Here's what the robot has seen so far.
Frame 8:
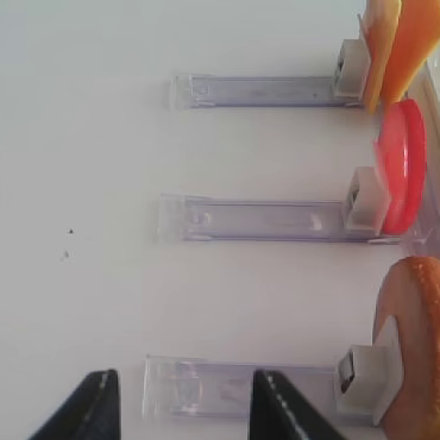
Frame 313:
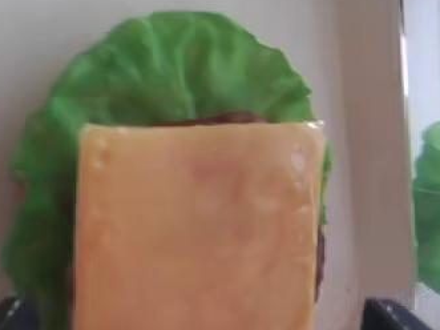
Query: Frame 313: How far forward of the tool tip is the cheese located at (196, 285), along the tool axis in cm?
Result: 5.0 centimeters
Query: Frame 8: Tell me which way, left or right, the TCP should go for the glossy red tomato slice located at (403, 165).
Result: right
